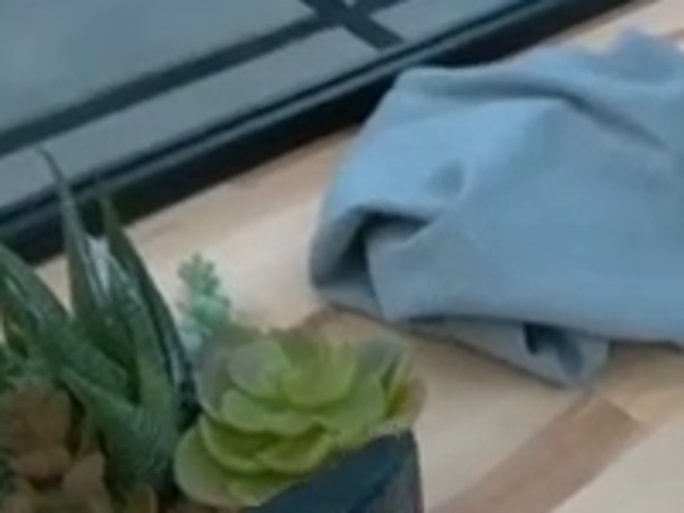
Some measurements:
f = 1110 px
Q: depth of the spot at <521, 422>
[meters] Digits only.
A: 0.396
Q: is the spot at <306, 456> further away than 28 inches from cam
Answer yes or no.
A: No
